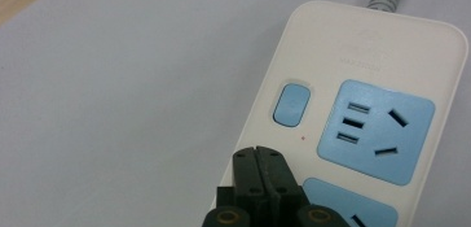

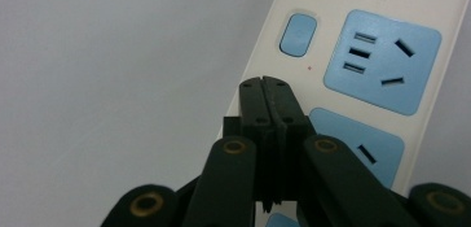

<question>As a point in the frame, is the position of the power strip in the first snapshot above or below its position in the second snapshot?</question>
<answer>Below</answer>
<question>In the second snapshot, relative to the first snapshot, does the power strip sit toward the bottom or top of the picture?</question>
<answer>Top</answer>
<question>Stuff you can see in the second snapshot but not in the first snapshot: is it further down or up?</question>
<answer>Down</answer>
